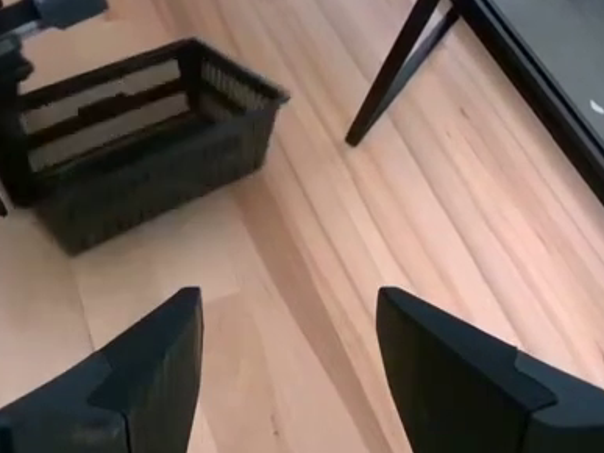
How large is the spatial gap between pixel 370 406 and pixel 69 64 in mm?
315

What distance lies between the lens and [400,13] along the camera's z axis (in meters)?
0.47

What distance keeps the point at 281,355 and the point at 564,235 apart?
0.780 ft

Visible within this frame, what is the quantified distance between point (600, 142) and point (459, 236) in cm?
15.1

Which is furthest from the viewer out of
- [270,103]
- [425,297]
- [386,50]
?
[386,50]

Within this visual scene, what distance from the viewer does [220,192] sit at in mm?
341

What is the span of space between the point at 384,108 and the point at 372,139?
26 mm

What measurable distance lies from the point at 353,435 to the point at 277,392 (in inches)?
1.93

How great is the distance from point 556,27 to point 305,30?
1614mm

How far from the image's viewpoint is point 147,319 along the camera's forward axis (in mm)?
85

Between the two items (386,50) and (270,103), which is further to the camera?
(386,50)

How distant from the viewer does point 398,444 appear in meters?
0.30

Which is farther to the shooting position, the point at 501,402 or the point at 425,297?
the point at 425,297

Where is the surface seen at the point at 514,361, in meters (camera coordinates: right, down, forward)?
(0.029, 0.019, 0.074)

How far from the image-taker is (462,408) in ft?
0.25

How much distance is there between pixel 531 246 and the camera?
385 millimetres

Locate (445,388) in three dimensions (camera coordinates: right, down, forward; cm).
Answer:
(2.2, 2.5, 8.0)

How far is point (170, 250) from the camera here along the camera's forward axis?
313 millimetres

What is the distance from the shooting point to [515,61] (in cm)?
45.2

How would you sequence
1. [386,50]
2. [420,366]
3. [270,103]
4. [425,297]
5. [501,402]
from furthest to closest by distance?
[386,50]
[425,297]
[270,103]
[420,366]
[501,402]

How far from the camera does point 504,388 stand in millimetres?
67

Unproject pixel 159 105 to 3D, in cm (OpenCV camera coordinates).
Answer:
(-10.0, -8.4, 34.3)

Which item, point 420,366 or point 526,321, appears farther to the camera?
point 526,321
